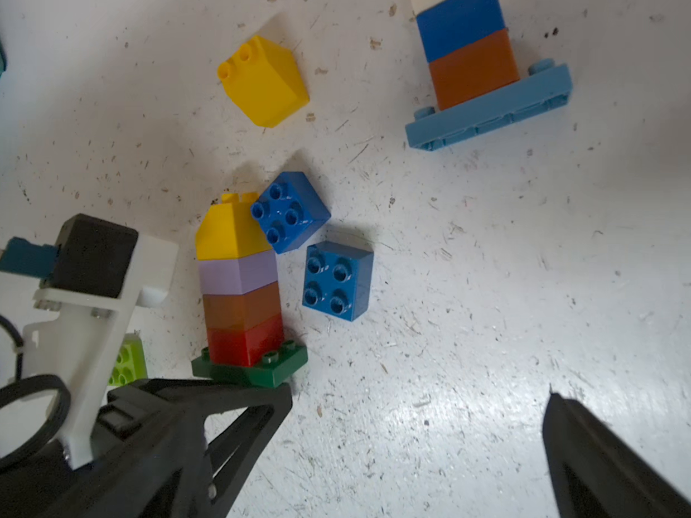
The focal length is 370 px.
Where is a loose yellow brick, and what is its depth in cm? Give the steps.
Location: (265, 82)
Opposite edges: (233, 102), (295, 60)
Span in pixels = √((295 − 233)² + (102 − 60)²) = 75 px
Real span ≈ 4.1 cm
Distance from the camera = focal length × real span ÷ span in pixels = 370 × 4.1 ÷ 75 = 20.2 cm
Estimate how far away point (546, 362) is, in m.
0.176
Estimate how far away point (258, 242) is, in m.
0.224
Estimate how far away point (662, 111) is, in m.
0.152
